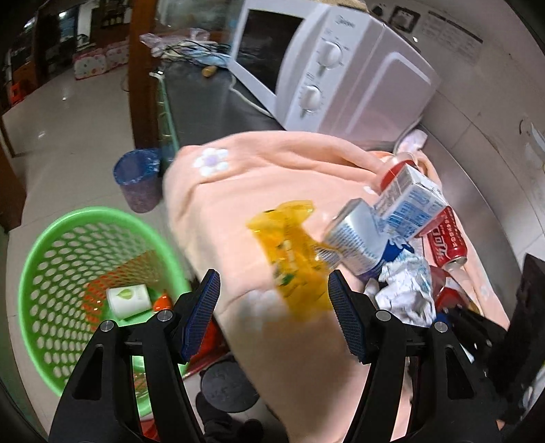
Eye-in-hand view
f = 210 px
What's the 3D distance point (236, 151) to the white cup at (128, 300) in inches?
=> 13.1
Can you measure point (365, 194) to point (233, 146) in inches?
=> 8.6
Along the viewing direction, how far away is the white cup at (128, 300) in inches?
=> 12.3
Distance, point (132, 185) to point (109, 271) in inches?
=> 26.3
